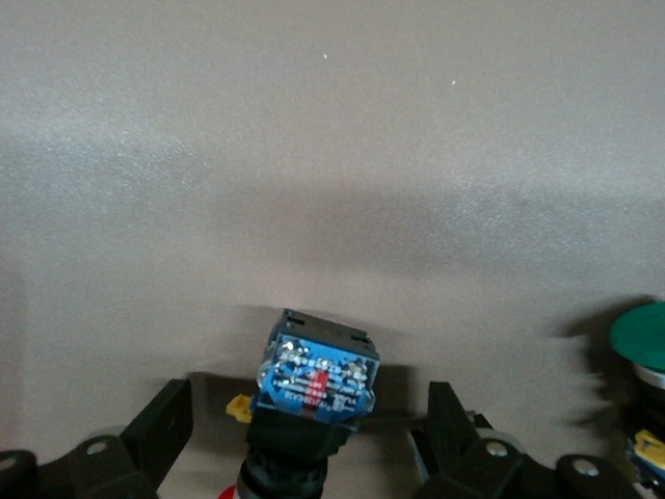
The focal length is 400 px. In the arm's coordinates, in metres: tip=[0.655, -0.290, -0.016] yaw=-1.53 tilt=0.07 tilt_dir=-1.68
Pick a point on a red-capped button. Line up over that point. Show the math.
Red-capped button: at (313, 384)
Going straight down, the gripper lands at: (310, 406)
Offset right in the picture ≈ 0.001 m
Offset up in the picture ≈ 0.027 m
Picture right, in the arm's axes = (cos(yaw), sin(yaw)) = (cos(-1.53), sin(-1.53)) = (0.041, -0.999)
Picture up, in the arm's axes = (-sin(yaw), cos(yaw)) = (0.999, 0.041)
Move = offset right * picture right + offset up * picture up = 0.001 * (0.041, -0.999) + 0.027 * (0.999, 0.041) = (0.027, 0.000) m
Goal = tip + move = (0.655, -0.290) + (0.027, 0.000) = (0.682, -0.290) m
Distance to move = sqrt(0.027^2 + 0.000^2) = 0.027 m
Lined up already (within 0.02 m)? 0.027 >= 0.02, so no
